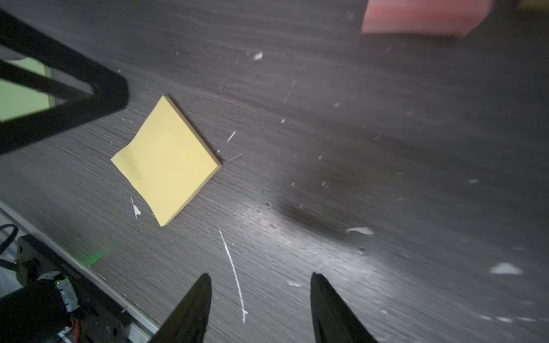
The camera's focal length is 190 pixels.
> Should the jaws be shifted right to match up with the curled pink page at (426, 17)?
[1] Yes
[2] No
[1]
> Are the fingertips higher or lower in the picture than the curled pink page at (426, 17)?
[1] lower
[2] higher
[1]
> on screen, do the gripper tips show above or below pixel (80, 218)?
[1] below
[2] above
[1]
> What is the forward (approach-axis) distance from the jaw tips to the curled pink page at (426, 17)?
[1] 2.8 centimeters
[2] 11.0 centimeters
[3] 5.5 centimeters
[3]
